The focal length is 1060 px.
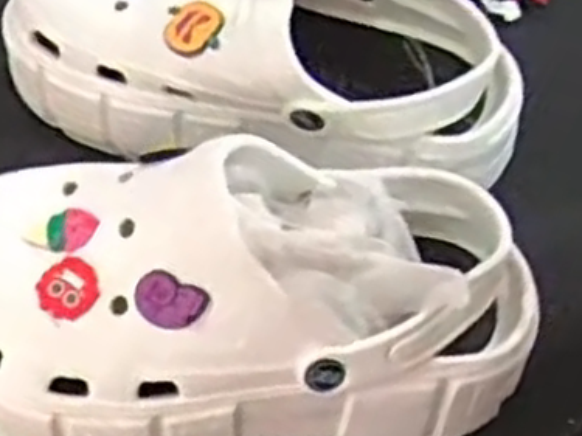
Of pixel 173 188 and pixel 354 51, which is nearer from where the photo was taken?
pixel 173 188

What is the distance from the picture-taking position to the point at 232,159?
0.41 metres

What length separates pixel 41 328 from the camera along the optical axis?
411 mm

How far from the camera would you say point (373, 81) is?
0.67 meters

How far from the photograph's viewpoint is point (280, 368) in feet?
1.33

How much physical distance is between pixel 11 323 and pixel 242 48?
155mm

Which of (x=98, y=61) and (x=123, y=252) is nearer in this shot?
(x=123, y=252)

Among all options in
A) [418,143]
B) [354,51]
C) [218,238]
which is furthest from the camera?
[354,51]

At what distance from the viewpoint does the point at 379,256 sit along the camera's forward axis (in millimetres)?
408

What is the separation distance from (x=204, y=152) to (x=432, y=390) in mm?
129

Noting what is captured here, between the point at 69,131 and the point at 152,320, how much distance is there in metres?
0.17

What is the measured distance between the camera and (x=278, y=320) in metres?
0.40

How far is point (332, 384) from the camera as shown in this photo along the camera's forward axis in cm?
40.5

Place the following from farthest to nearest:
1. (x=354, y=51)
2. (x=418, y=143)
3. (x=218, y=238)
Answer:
(x=354, y=51) → (x=418, y=143) → (x=218, y=238)

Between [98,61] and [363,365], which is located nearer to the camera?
[363,365]

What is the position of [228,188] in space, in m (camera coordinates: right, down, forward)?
(-0.023, -0.011, 0.400)

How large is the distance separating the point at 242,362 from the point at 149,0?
0.19 metres

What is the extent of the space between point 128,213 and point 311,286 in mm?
77

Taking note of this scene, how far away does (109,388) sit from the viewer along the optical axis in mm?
411

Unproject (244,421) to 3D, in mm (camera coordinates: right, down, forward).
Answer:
(-18, 81, 424)

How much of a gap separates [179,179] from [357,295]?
3.19 inches

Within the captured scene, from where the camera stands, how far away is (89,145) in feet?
1.77

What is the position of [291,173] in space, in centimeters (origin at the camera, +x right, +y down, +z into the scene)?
(0.0, -1.8, 42.4)
